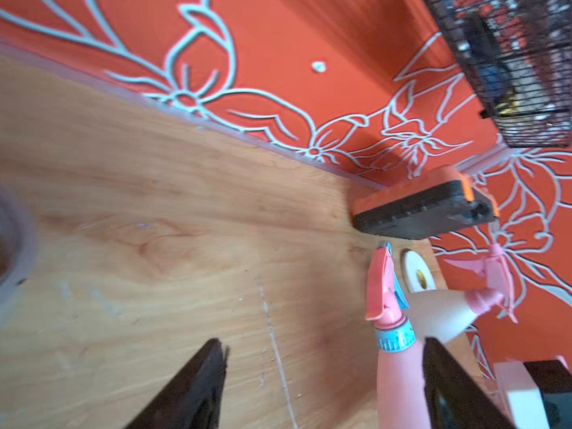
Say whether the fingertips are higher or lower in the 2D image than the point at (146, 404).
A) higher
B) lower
A)
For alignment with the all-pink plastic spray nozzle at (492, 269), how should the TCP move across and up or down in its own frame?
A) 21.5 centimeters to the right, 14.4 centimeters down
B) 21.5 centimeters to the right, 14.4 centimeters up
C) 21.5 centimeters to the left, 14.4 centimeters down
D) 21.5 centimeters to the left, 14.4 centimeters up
A)
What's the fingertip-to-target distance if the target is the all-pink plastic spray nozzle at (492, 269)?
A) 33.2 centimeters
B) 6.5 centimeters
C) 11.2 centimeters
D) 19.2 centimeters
A)
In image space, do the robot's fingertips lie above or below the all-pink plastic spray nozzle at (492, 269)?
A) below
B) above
A)
